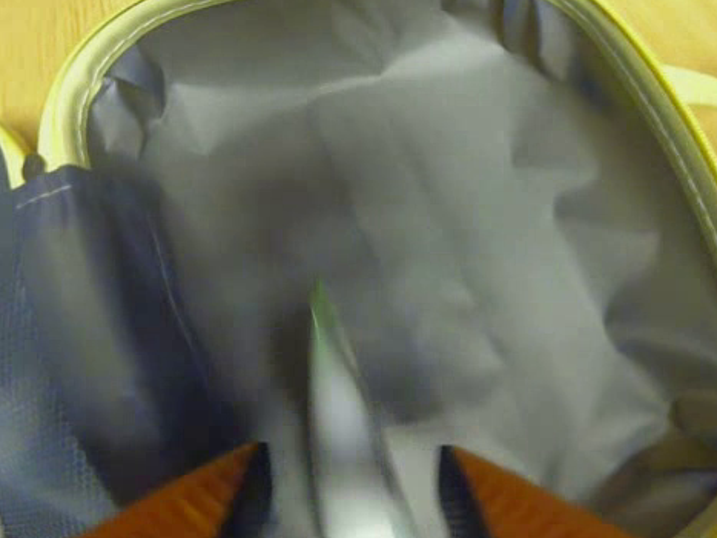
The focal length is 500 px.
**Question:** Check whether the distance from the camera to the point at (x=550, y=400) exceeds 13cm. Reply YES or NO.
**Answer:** YES

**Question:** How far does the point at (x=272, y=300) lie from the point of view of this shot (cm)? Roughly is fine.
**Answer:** 21cm

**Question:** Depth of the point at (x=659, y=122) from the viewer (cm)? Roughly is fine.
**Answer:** 17cm

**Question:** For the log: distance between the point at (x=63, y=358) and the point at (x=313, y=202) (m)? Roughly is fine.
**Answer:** 0.13m

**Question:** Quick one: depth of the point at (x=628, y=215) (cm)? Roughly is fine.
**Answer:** 20cm

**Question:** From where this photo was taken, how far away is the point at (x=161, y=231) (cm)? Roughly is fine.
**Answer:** 20cm

